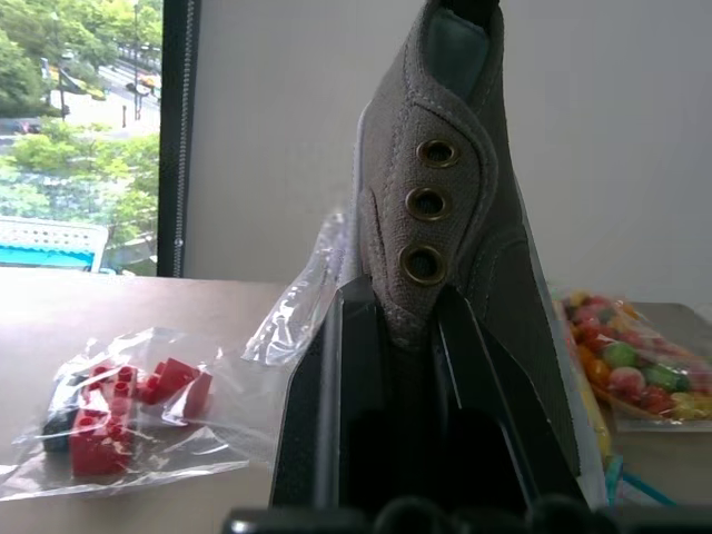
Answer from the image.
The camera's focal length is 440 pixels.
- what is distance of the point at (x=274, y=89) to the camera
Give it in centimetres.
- Roughly 77.3 cm.
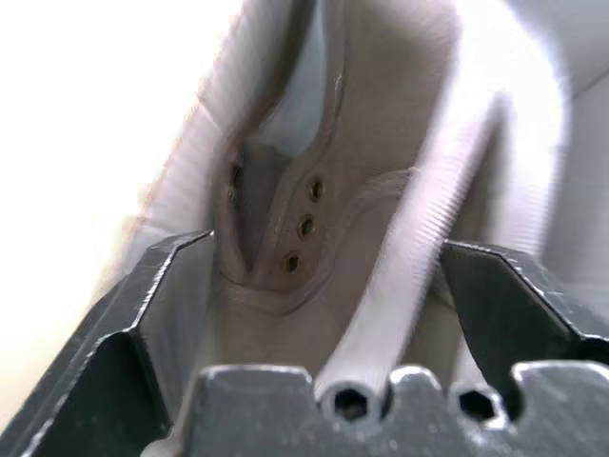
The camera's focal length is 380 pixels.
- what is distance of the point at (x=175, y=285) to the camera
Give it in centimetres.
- Roughly 7.5 cm.
